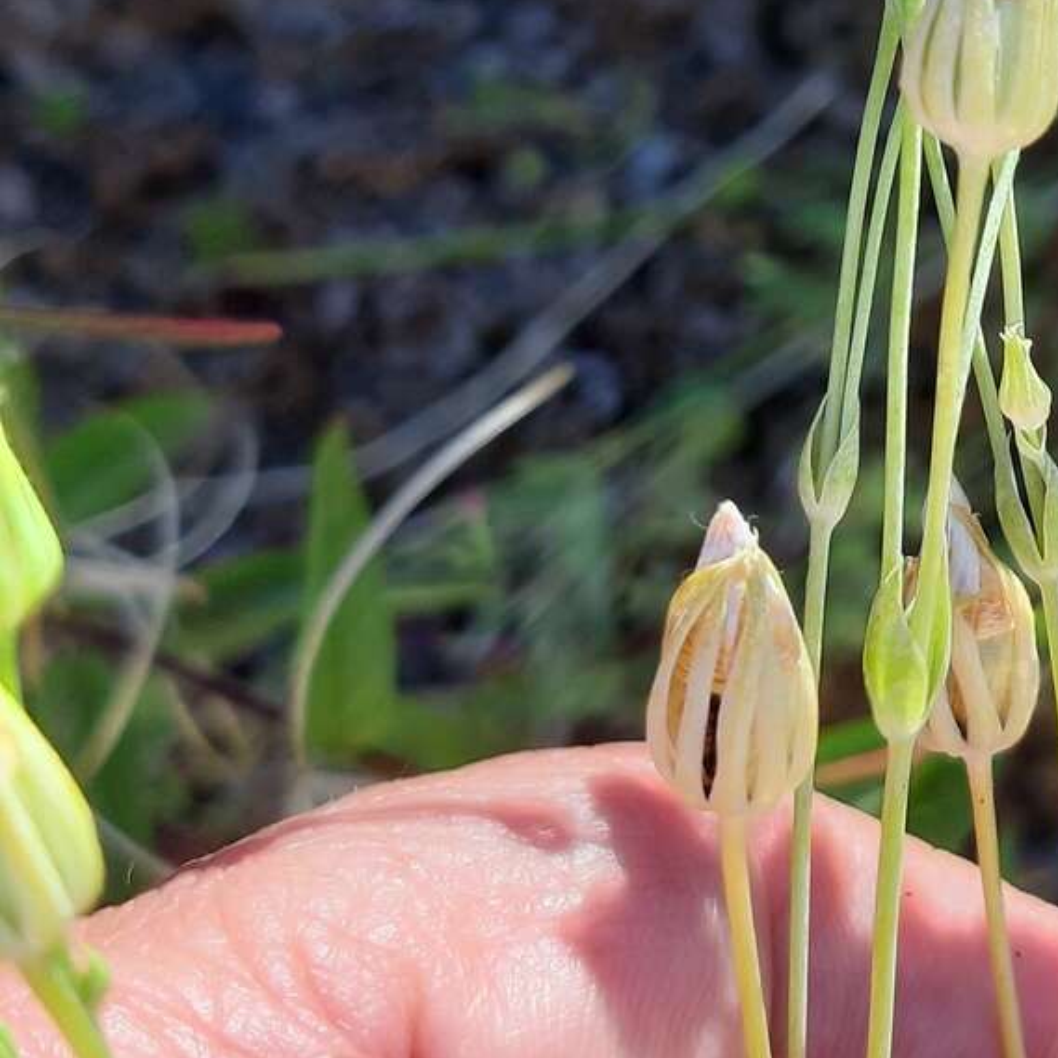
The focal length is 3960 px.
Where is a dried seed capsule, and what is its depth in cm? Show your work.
Pixel: (733, 679)
Endpoints: (729, 508), (737, 811)
Apparent span = sqrt((737 - 729)^2 + (811 - 508)^2) = 303 px
Real span: about 1.0 cm
Distance = focal length * real span / apparent span = 3960 * 1.0 / 303 = 13.1 cm
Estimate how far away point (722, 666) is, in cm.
13.3
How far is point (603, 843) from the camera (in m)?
0.168
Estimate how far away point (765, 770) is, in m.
0.134
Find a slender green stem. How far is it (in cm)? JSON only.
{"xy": [1010, 1032], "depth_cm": 14.9}
